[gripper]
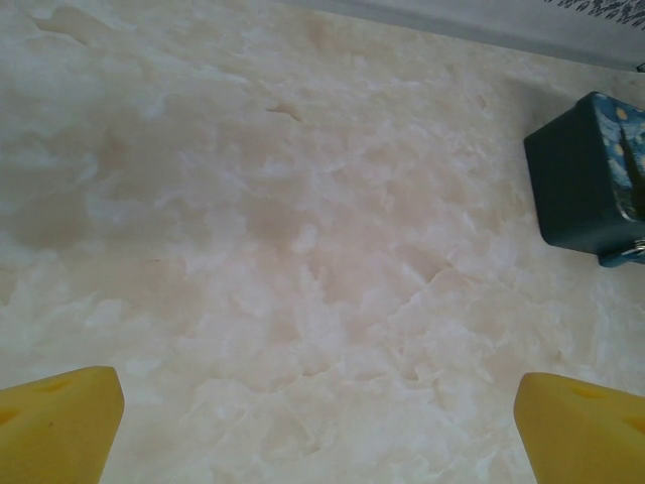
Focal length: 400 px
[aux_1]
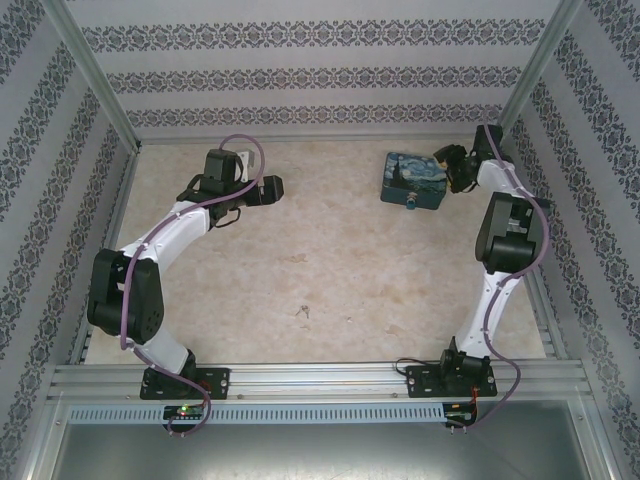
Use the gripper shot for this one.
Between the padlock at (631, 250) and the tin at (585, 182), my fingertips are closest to the tin.
